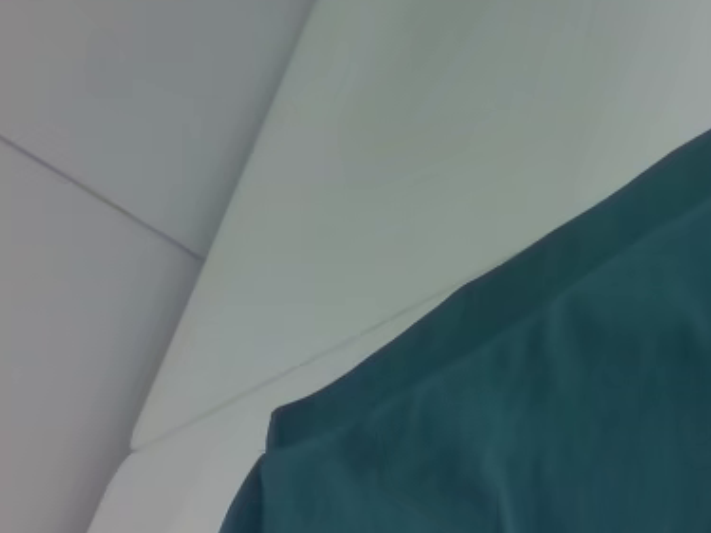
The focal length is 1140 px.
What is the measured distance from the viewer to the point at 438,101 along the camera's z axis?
0.79 meters

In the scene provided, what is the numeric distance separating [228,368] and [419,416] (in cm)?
33.5

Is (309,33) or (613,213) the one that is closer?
(613,213)

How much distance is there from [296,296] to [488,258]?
9.96 inches

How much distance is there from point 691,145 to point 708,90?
0.03 m

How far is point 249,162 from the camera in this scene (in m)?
1.16

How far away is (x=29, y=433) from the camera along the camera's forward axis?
0.98 m

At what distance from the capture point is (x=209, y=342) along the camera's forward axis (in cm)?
94.5

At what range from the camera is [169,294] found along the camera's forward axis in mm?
1093

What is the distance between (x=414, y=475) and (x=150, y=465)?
41.5cm

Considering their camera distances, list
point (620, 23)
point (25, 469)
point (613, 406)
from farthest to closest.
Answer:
1. point (25, 469)
2. point (620, 23)
3. point (613, 406)

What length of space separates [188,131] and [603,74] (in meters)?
0.63

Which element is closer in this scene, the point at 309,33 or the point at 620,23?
the point at 620,23

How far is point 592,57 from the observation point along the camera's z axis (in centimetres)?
62.5

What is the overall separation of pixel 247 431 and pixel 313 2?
0.66m

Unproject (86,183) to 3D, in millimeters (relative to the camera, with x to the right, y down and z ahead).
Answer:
(-252, -79, 1084)

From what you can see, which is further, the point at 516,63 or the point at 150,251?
the point at 150,251

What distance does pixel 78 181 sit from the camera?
3.547ft

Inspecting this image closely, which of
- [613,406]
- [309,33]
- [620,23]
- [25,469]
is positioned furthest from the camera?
[309,33]

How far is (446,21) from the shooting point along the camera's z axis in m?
0.88

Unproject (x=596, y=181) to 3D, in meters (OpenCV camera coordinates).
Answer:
(0.116, -0.041, 0.549)

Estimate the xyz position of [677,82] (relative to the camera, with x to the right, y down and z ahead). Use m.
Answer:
(0.151, -0.086, 0.534)

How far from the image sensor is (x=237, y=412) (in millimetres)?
801
